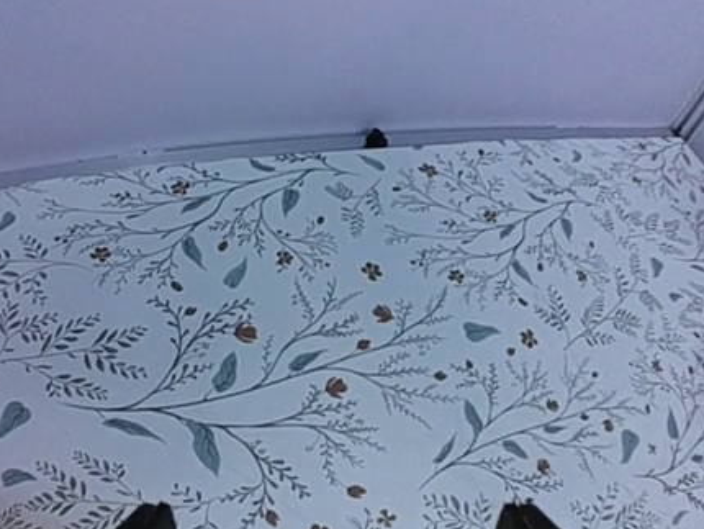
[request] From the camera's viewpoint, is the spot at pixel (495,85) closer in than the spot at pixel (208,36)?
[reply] No
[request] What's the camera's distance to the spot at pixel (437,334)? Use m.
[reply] 0.427
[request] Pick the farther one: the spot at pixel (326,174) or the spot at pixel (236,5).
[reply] spot at pixel (326,174)
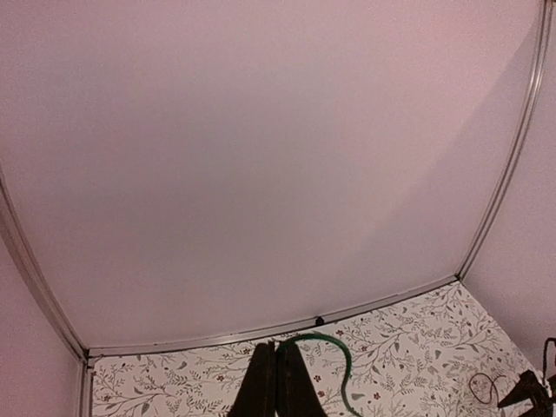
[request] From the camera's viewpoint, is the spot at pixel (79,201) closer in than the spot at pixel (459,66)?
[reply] Yes
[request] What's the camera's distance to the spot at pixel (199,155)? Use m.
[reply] 0.433
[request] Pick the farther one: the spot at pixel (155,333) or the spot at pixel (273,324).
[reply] spot at pixel (273,324)
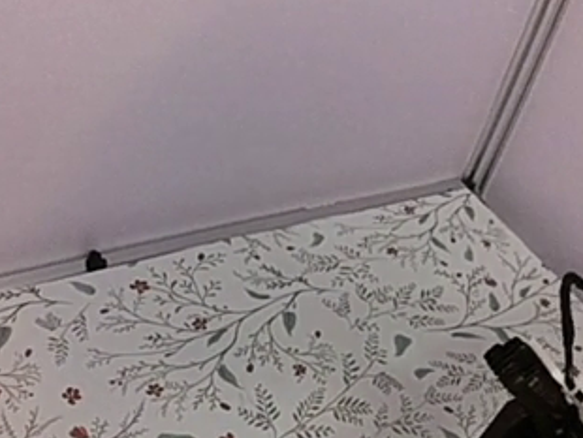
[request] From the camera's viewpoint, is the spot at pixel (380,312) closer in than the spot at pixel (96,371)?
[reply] No
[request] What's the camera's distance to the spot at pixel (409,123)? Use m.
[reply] 0.799
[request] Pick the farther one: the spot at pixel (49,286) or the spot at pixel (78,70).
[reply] spot at pixel (49,286)
